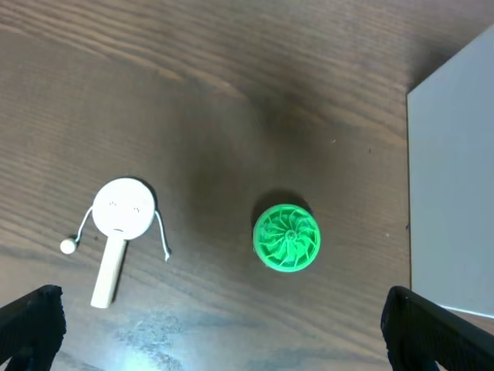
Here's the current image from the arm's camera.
aim check on the white rattle at (124,207), tolerance 50 millimetres No
What's the remaining forward stroke to the white rattle at (124,207)? Reply in plain English. Around 166 millimetres to go.
Determine if the end effector, advanced 200 millimetres along its pointing direction, would still be short of the green ribbed disc at (285,232). No
From the wrist camera, does the green ribbed disc at (285,232) show up left or right of the gripper? Reply in plain English. It's right for the green ribbed disc at (285,232).
